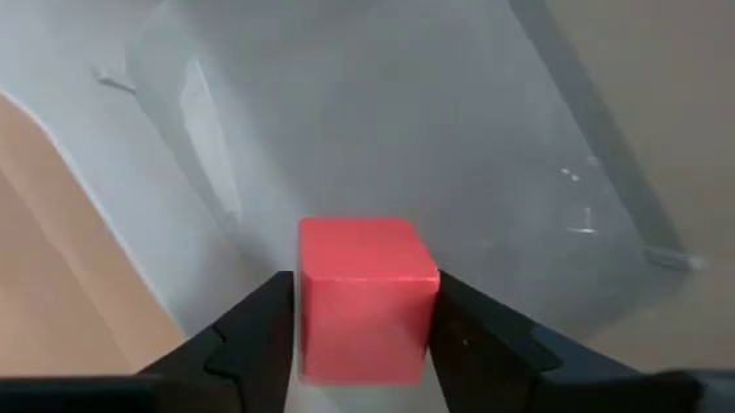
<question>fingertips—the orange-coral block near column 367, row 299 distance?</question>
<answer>~1.9 centimetres</answer>
